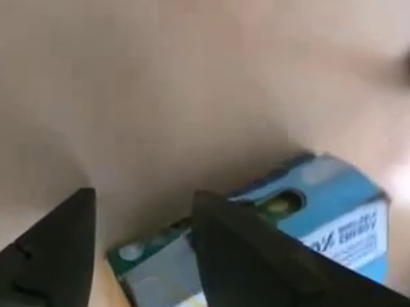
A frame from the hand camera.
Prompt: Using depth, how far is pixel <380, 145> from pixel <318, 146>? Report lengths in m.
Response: 0.029 meters

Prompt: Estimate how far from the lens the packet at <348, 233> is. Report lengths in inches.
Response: 4.8 inches

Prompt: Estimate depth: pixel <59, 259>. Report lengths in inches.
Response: 2.7 inches

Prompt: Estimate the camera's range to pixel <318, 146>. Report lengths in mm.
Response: 147 millimeters

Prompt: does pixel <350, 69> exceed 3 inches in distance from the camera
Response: yes

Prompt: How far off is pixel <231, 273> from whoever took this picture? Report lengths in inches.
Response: 3.3 inches

